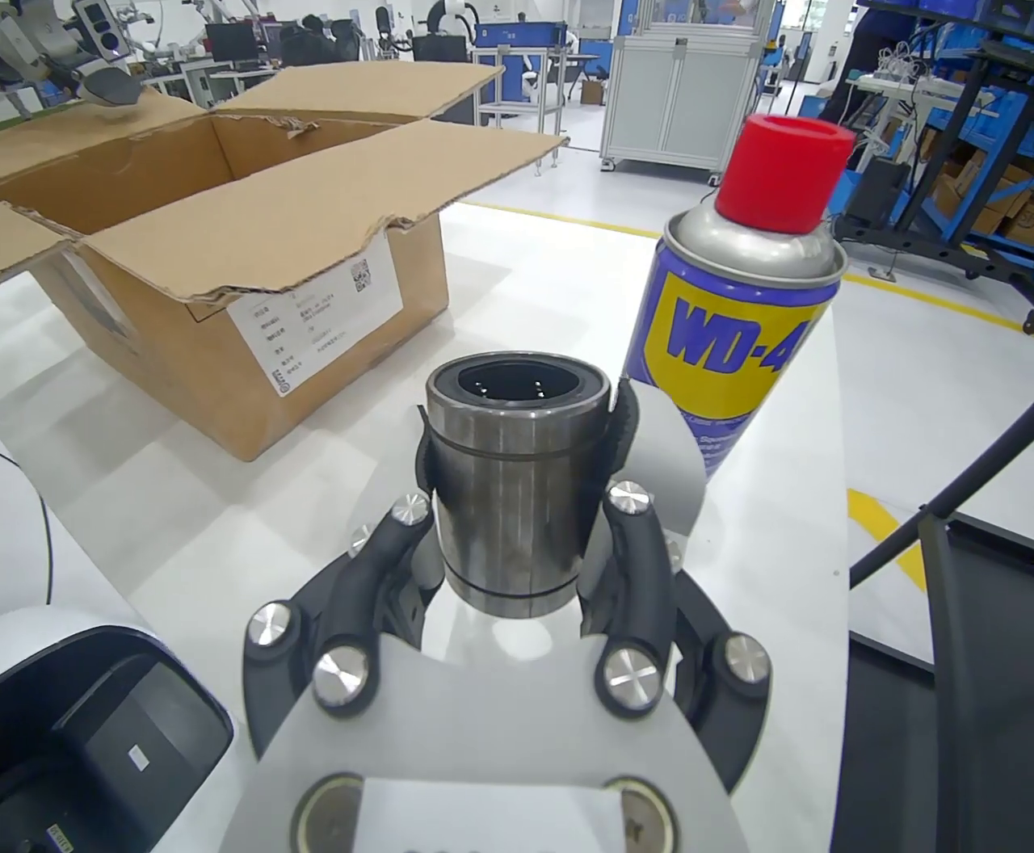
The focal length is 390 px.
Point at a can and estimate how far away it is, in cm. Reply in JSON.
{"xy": [733, 297], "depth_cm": 12.4}
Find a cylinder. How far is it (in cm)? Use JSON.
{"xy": [519, 425], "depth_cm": 8.7}
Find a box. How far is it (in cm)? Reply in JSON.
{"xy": [242, 256], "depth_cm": 13.8}
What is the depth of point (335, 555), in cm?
22.6
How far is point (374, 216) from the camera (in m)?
0.156
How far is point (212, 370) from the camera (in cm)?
22.2
